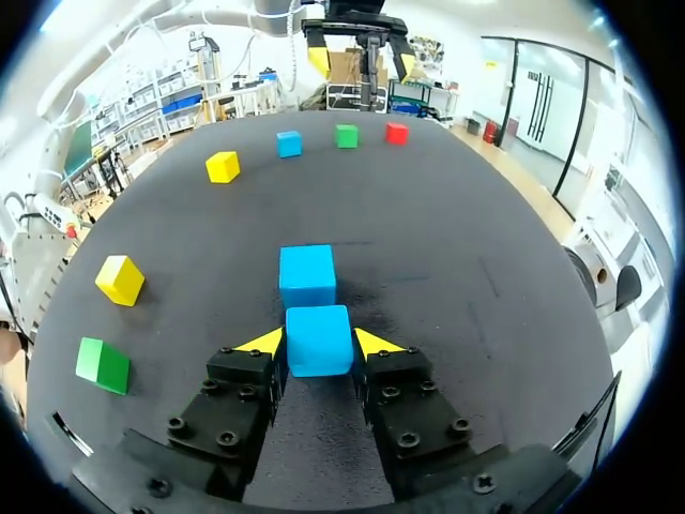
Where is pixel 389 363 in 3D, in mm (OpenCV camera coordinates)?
(21, 39, 68)

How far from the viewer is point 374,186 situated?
0.788 ft

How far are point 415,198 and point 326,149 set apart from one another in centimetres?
16.2

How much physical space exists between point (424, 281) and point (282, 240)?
115mm

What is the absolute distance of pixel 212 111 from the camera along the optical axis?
1.67m

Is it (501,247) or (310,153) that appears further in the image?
(310,153)

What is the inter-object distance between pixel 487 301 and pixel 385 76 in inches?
154.69

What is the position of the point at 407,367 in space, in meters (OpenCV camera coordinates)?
(0.026, 0.039, 0.064)

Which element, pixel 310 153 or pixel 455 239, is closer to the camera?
pixel 455 239

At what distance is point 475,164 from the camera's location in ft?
1.04

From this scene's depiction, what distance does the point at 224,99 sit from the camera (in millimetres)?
2639

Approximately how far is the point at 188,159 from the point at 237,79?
7.449ft

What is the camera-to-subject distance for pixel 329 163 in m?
0.28

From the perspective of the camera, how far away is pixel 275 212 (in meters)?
0.21

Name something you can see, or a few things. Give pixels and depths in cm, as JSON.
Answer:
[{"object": "held blue cube", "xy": [318, 338], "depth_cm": 9.4}]

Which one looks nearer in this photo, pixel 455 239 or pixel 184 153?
pixel 455 239

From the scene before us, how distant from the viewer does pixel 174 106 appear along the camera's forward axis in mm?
2911

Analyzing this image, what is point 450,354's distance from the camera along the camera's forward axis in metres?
0.11
